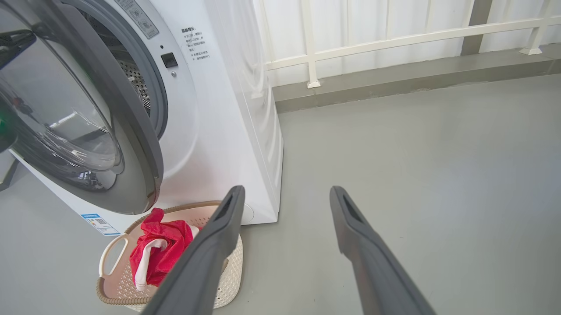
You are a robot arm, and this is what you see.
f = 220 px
Query: Which is further into the scene, point (231,46) or the small blue label located at (96,220)? Reply in plain English.
Result: Looks like the small blue label located at (96,220).
Query: Guess how far the white railing located at (394,40) is from the lens. Roughly is fine. Reply in plain English.
Result: 1.08 m, roughly.
Query: does the door located at (145,145) sit further than 0.13 m away from the lens
Result: Yes.
Query: Tell me the distance from the viewpoint to point (289,172). Roughly is fine. Reply in plain English.
Result: Depth: 0.77 m.
Query: i need the depth for point (190,128)
Roughly is fine. Reply in plain English.
Result: 0.44 m from the camera.
Query: Point (474,59): more than 0.5 m from the lens or not?
Result: Yes.
Query: If you measured straight from the white railing located at (394,40) to point (231,46) with a ruler, what would you get? Roughly is fine. Reply in plain English.
Result: Around 1.04 m, point to point.
